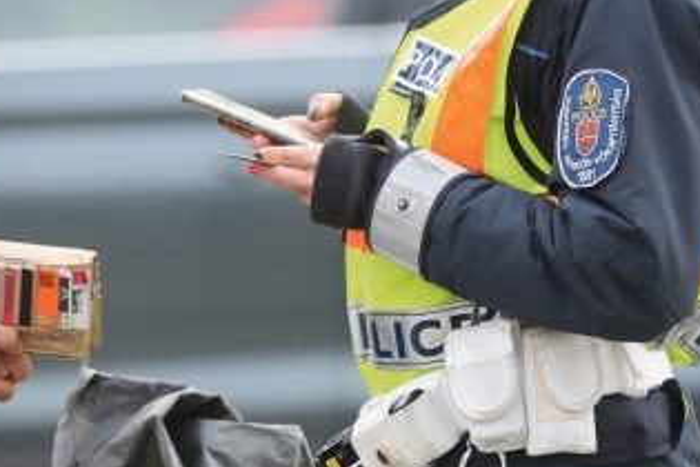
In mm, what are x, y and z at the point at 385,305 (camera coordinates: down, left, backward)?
(77, -38, -5289)

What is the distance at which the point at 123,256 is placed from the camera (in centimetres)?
1047

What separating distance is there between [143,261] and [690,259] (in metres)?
5.62

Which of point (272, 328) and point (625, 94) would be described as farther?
point (272, 328)

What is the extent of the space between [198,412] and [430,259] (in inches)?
12.1

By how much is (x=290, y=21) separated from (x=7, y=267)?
5468mm

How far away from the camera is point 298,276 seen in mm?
10477

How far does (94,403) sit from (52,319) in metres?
0.34

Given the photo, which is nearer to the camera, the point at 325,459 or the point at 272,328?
the point at 325,459

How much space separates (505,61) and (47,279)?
0.60 meters

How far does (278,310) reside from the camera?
10.5 metres

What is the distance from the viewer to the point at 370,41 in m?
10.7

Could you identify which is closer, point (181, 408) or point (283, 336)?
point (181, 408)

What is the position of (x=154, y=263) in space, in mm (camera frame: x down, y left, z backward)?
(63, 411, -10480)

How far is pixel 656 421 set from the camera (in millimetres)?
5257

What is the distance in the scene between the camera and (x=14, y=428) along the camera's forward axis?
10508 millimetres

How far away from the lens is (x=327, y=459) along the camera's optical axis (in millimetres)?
5470

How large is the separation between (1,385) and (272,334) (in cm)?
490

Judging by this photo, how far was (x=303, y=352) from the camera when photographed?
1054 cm

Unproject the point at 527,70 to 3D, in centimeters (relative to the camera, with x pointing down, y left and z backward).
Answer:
(-17, -18, -514)

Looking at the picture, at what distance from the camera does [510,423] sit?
5118 millimetres
